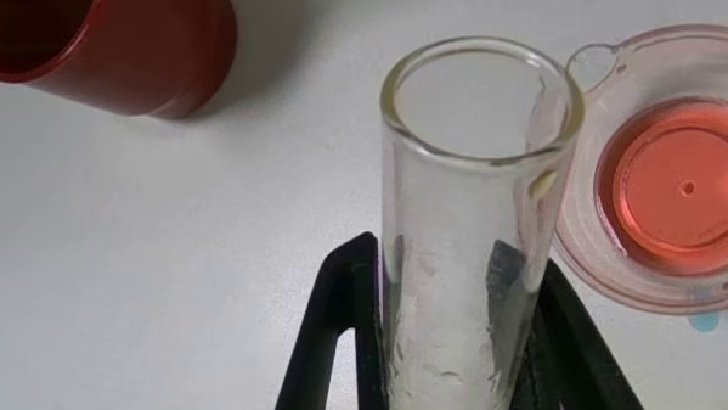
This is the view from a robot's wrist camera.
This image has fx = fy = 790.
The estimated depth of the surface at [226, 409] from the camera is three hundred forty-six millimetres.
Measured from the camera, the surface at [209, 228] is three hundred sixty-three millimetres away.
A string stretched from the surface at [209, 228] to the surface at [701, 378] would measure two hundred eighteen millimetres.
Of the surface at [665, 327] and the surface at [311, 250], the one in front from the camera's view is the surface at [665, 327].
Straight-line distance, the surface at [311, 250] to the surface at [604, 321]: one hundred twenty-five millimetres.
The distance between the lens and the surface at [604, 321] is two hundred eighty-four millimetres.
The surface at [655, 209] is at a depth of two hundred eighty millimetres.
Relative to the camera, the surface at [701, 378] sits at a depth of two hundred sixty-six millimetres.
